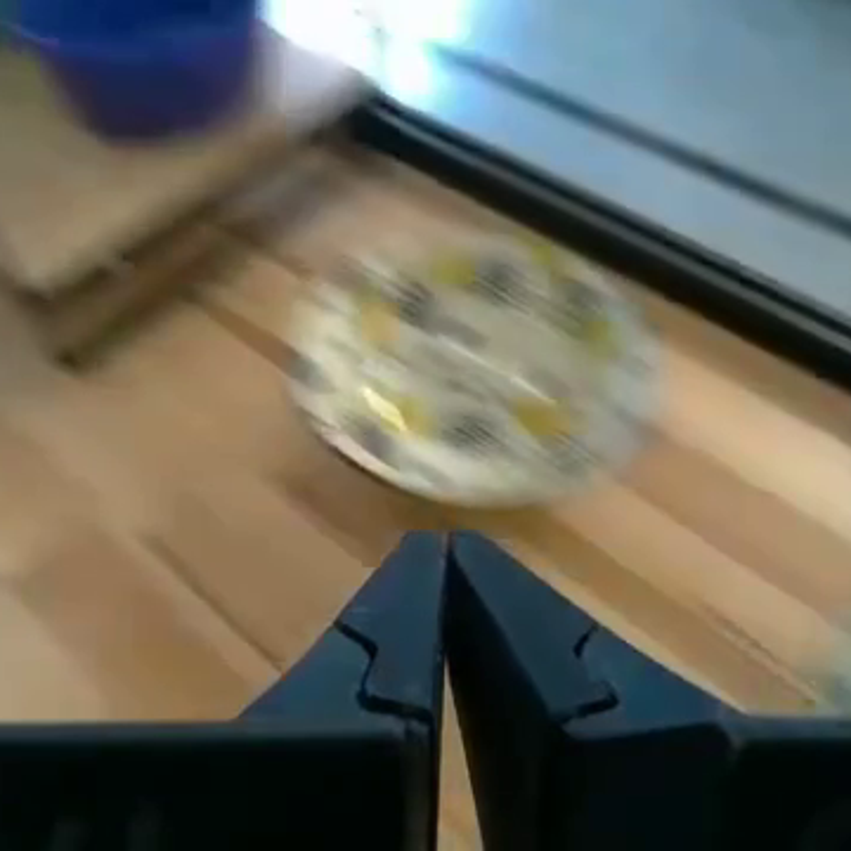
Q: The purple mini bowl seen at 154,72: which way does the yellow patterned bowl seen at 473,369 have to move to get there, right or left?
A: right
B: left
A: B
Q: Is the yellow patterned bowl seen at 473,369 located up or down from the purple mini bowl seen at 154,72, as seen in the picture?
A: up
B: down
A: B
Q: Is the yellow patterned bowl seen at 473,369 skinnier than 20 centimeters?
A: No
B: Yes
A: B
